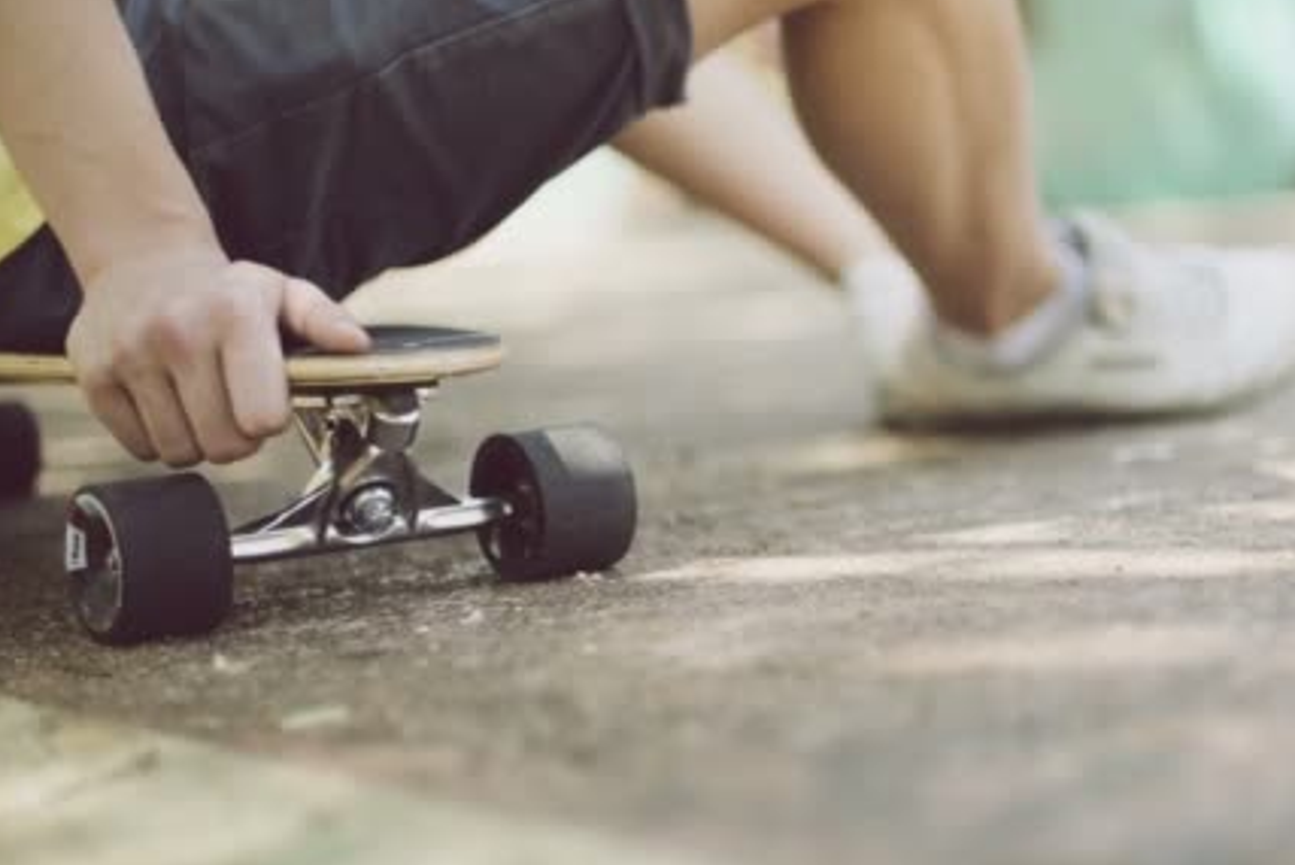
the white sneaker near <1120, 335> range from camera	1.73 metres
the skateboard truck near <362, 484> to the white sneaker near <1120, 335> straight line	0.53 metres
